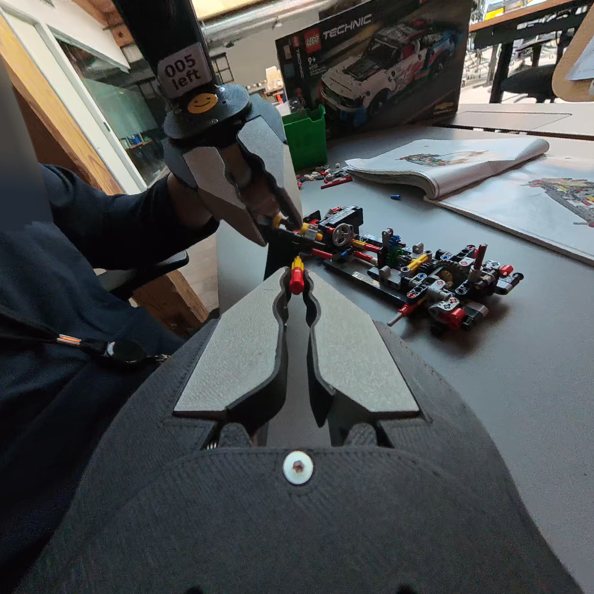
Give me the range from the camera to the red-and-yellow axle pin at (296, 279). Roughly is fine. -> 12 cm
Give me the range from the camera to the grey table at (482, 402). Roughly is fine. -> 15 cm
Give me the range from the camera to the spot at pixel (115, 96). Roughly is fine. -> 474 cm
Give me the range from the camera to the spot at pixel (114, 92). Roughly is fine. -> 475 cm
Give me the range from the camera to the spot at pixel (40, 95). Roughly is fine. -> 65 cm
